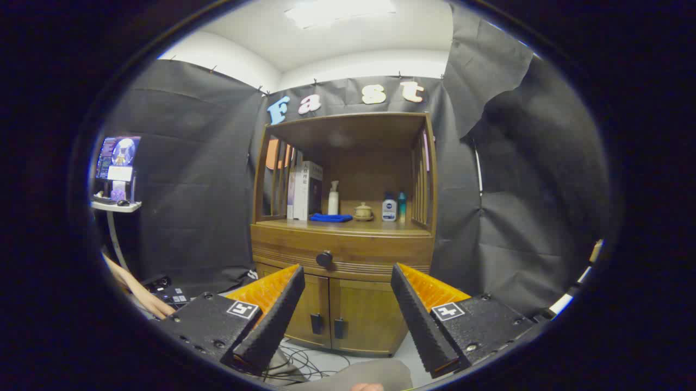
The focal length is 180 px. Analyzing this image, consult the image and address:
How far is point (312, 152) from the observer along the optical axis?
866mm

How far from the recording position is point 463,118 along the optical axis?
0.865 m

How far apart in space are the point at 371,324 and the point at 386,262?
274 millimetres

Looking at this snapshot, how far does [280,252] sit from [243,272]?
1.146m

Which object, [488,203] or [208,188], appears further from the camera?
[208,188]

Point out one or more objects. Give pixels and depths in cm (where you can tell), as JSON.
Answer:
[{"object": "double doors", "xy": [331, 315], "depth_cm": 43.2}, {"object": "countertop", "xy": [348, 225]}]

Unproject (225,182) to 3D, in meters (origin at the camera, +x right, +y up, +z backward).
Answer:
(-1.019, 0.151, -1.126)

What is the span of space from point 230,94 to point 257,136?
0.612 metres

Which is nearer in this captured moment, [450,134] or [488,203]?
[488,203]

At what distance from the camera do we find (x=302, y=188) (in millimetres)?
699

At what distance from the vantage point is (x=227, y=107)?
101.1cm

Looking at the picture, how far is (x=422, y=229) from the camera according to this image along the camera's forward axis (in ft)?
1.637

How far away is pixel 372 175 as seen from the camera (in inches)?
32.44

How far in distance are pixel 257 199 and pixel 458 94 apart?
1389mm

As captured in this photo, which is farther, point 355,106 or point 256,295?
point 355,106

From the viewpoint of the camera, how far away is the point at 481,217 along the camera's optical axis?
853 millimetres

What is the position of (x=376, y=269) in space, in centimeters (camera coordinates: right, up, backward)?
(5.9, -20.9, -41.2)

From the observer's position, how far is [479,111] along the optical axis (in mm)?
667
